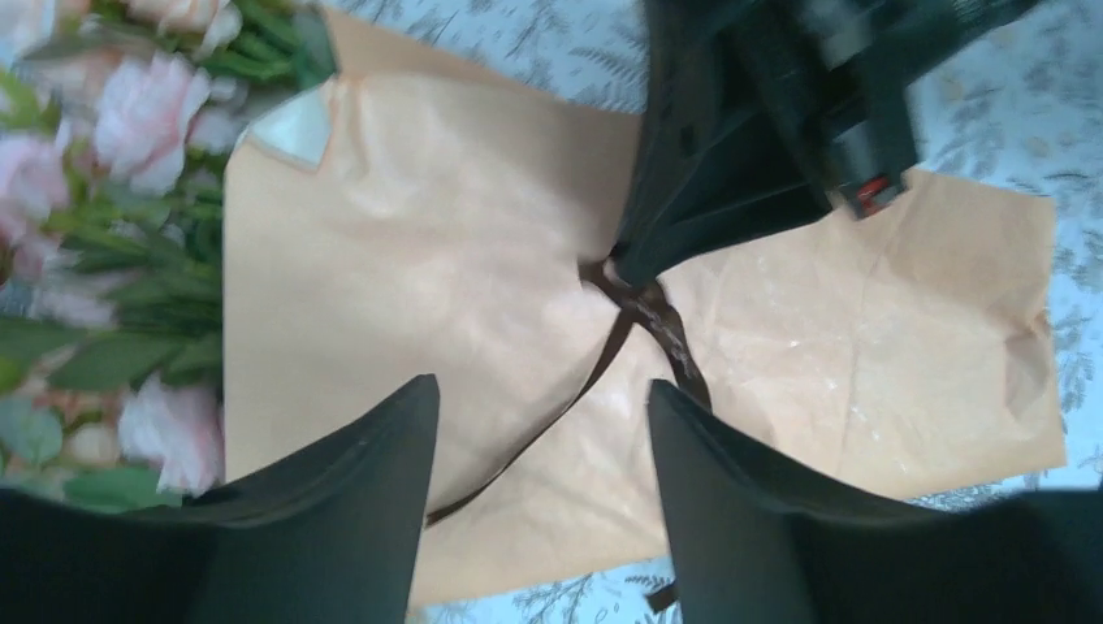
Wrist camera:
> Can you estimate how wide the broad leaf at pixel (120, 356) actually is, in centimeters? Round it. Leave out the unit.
2
